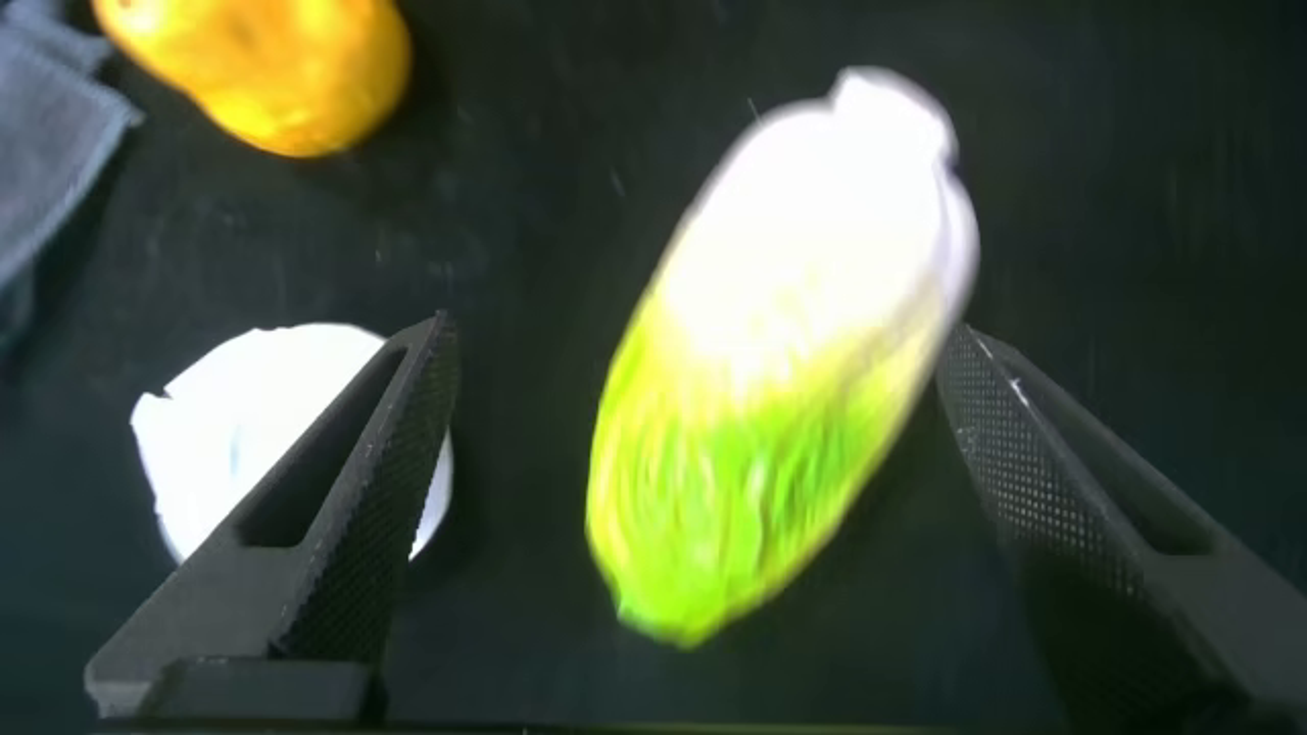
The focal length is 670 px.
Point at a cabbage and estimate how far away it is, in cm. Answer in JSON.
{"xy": [787, 350], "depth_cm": 17.7}
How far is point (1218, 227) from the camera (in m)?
0.21
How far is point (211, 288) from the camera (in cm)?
26.2
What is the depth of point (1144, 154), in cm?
21.7
